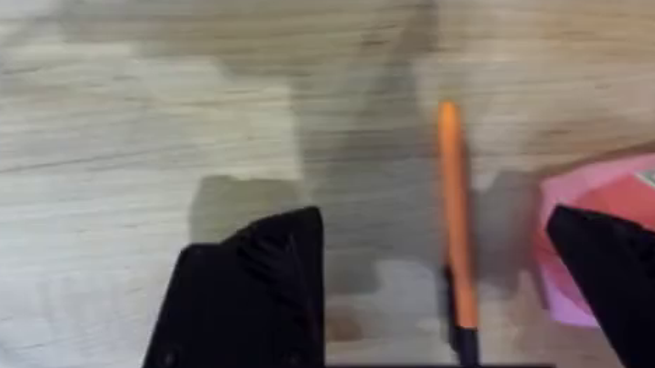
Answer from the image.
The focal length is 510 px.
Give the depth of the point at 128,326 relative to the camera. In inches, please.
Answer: 9.3 in
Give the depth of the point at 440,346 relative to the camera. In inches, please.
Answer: 10.5 in
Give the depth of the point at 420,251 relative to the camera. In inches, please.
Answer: 10.1 in
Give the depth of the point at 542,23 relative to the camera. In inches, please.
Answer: 9.9 in
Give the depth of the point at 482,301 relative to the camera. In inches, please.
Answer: 10.5 in
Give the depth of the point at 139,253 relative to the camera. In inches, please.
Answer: 9.1 in
